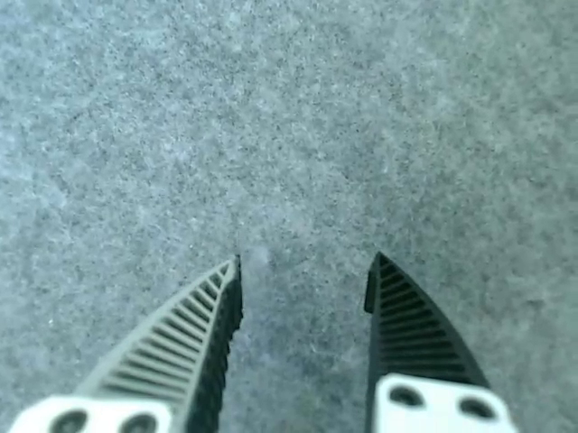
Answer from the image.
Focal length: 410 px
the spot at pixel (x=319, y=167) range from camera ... 0.175 m
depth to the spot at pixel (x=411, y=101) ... 0.179 m
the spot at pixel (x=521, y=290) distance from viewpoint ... 0.177 m
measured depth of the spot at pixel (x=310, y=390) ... 0.169 m
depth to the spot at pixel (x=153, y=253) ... 0.169 m
